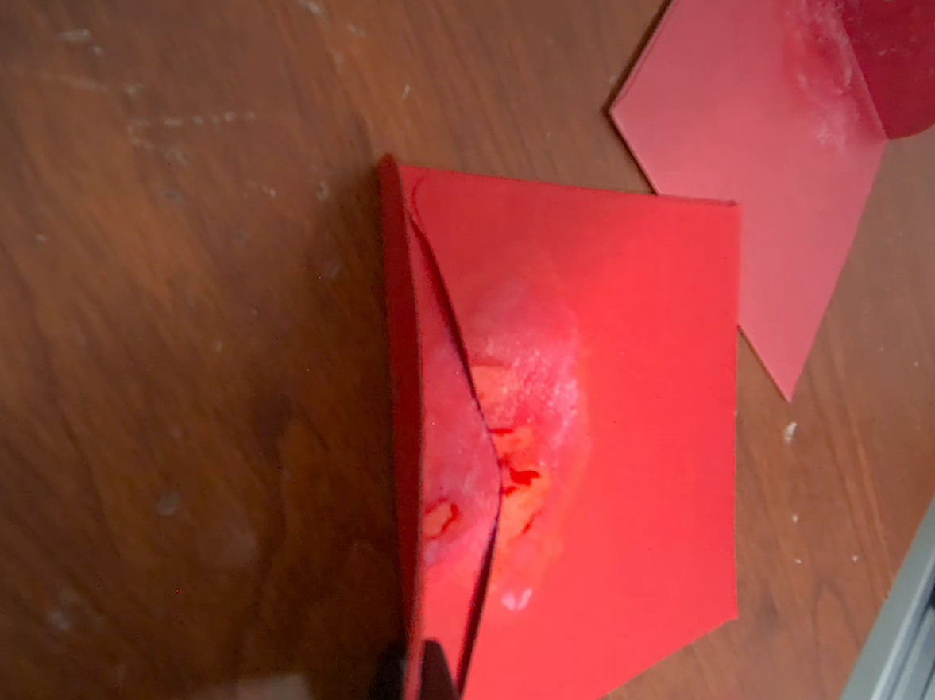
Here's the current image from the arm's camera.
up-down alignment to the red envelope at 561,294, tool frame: up by 5 cm
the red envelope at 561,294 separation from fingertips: 7 cm
